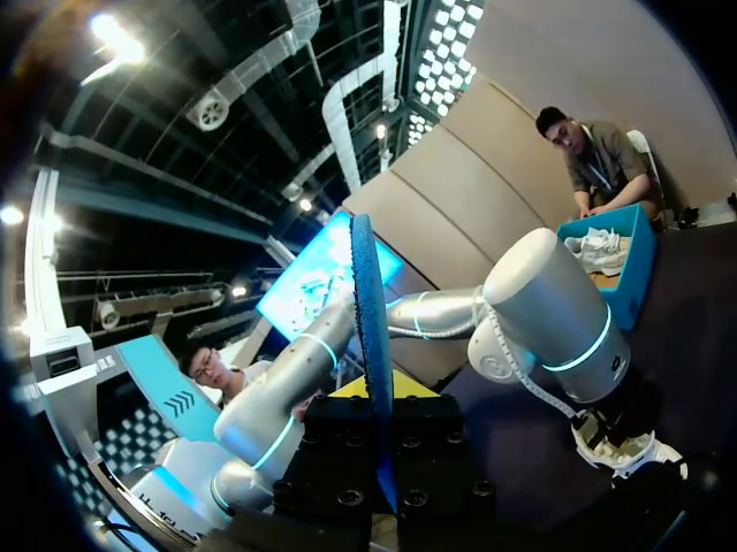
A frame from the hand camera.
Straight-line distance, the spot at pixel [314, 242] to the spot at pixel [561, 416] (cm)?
They're about 180.0 centimetres apart.
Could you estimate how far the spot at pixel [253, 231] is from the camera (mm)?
5875 millimetres.
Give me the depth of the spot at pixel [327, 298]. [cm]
180.4 centimetres.
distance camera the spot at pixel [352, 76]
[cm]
Roughly 355.4 centimetres.
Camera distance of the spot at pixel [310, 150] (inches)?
The spot at pixel [310, 150] sits about 208.0 inches away.
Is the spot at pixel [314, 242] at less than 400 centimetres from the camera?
Yes.
